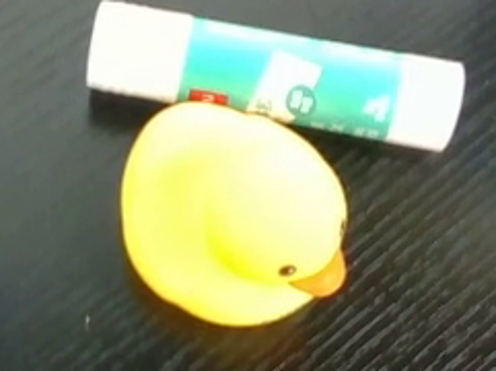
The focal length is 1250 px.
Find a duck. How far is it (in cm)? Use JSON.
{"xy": [231, 200], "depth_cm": 25.1}
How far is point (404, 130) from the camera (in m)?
0.284
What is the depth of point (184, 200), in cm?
26.4
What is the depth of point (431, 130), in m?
0.283
